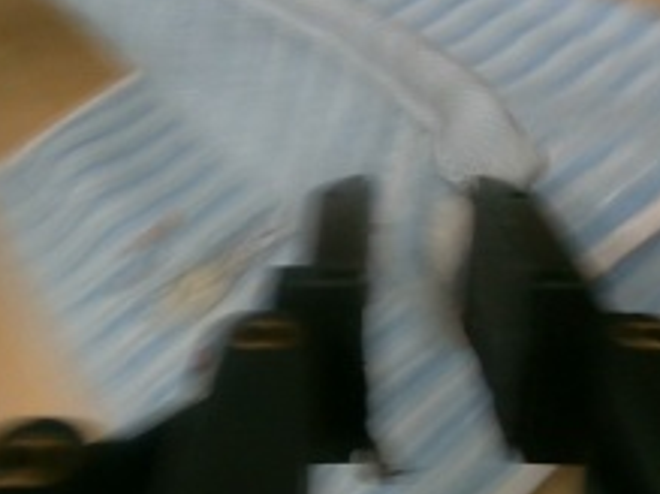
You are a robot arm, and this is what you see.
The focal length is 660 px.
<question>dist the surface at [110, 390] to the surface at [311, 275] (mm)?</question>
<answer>172</answer>
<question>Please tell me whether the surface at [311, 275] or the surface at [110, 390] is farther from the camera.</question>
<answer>surface at [110, 390]</answer>
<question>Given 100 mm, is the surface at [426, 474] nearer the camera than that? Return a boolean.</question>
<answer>false</answer>
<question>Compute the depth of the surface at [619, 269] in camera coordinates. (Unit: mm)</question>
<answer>206</answer>
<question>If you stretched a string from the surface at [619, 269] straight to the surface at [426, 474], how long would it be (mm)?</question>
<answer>88</answer>
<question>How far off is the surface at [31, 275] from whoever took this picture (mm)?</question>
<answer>266</answer>
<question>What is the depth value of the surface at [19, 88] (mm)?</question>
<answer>340</answer>
